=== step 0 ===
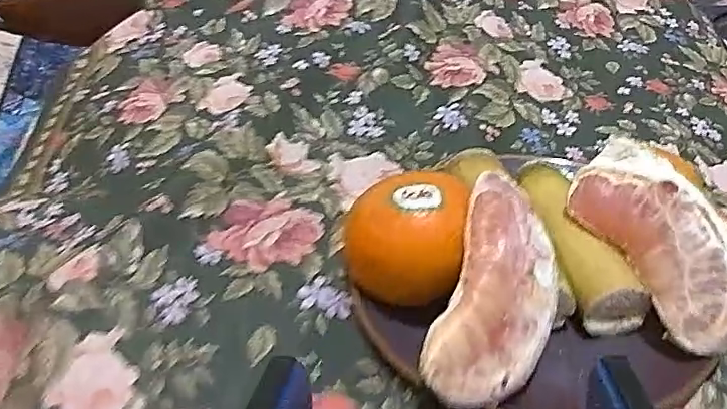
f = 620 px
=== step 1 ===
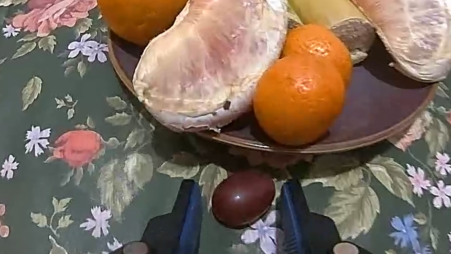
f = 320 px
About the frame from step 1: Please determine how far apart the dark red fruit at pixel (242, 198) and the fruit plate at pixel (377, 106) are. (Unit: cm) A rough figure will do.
8 cm
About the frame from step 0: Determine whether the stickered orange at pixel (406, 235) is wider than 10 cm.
no
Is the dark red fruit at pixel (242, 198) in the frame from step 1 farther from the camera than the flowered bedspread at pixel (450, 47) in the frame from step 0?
no
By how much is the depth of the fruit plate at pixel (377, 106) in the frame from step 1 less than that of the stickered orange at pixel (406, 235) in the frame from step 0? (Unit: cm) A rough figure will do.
11 cm
